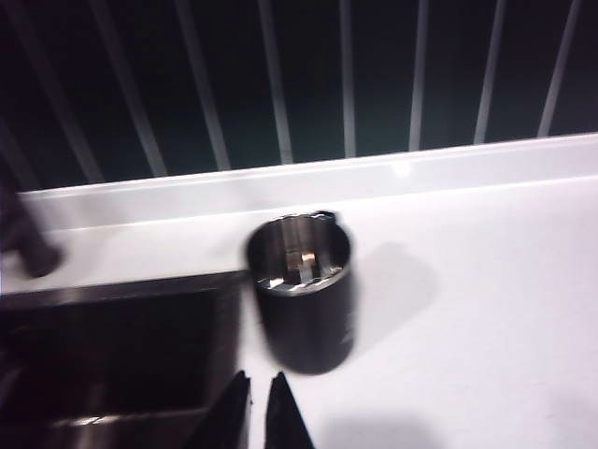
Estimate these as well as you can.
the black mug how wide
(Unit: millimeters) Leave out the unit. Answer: 71
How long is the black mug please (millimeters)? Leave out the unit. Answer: 129
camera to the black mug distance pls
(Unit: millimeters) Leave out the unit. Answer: 362
